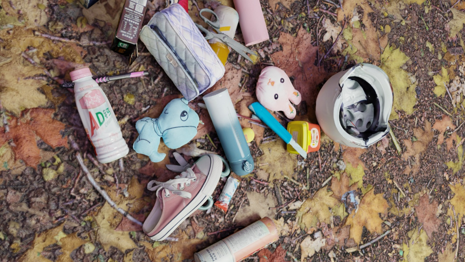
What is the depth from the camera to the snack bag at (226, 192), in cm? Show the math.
Opposite edges: (236, 177), (219, 208)
Actual size across the line of sight ≈ 9.1 cm
Size in the image = √((236 − 219)² + (208 − 177)²) = 35 px
Focal length ≈ 330 px
Depth = focal length × actual size / size in the image = 330 × 9.1 / 35 = 85.8 cm
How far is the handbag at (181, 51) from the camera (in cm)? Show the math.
Opposite edges: (155, 13), (210, 87)
Actual size across the line of sight ≈ 20.4 cm
Size in the image = √((210 − 155)² + (87 − 13)²) = 92 px
Depth = focal length × actual size / size in the image = 330 × 20.4 / 92 = 73.2 cm
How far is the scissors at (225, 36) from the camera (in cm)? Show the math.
Opposite edges: (226, 6), (251, 62)
Actual size across the line of sight ≈ 14.4 cm
Size in the image = √((251 − 226)² + (62 − 6)²) = 61 px
Depth = focal length × actual size / size in the image = 330 × 14.4 / 61 = 77.9 cm
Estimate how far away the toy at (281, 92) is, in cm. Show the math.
Opposite edges: (257, 81), (301, 100)
Actual size across the line of sight ≈ 13.1 cm
Size in the image = √((301 − 257)² + (100 − 81)²) = 48 px
Depth = focal length × actual size / size in the image = 330 × 13.1 / 48 = 90.1 cm
